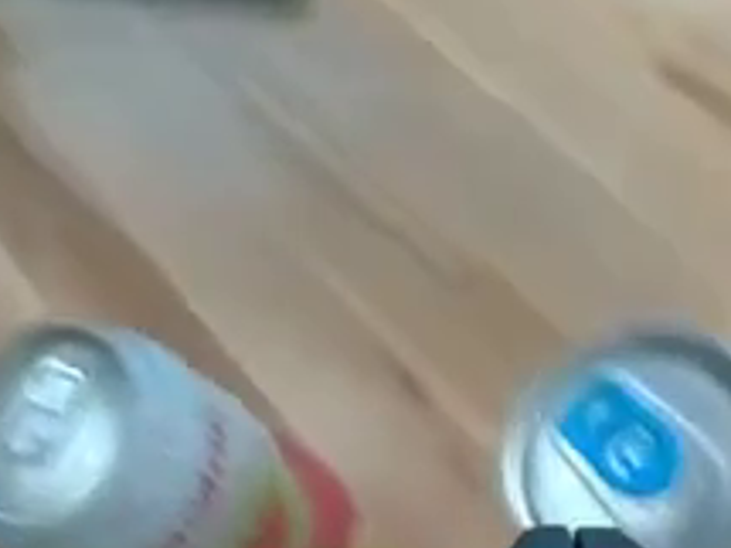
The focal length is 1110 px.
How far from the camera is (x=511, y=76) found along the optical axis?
1.353 feet

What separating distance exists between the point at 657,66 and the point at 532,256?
0.273 feet

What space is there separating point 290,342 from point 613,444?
0.692ft

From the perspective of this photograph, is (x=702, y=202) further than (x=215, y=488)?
Yes

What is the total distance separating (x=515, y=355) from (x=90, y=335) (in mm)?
144

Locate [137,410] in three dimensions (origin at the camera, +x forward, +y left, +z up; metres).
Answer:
(0.266, 0.053, -0.033)

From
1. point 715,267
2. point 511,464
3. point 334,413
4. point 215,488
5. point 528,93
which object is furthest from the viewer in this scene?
point 528,93

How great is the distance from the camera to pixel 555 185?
0.39m

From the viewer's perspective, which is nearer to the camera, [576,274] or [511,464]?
[511,464]

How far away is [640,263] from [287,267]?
0.427ft

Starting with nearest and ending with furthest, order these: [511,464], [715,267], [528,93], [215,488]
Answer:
[511,464] → [215,488] → [715,267] → [528,93]

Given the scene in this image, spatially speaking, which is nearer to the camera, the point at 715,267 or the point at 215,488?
the point at 215,488

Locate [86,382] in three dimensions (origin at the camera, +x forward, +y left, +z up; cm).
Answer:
(27.1, 6.6, -2.7)

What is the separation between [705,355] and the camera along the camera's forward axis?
20.0 centimetres

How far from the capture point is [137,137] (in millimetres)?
469

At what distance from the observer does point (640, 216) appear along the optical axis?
14.43 inches

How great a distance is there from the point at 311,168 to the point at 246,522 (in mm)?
173

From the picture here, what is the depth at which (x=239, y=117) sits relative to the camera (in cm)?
45.4

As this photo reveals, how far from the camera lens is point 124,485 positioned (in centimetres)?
25.7

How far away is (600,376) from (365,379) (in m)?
0.18

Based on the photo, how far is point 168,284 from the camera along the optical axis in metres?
0.43

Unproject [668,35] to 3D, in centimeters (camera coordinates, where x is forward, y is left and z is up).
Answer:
(39.4, -10.9, 8.4)

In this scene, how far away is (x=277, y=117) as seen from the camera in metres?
0.45
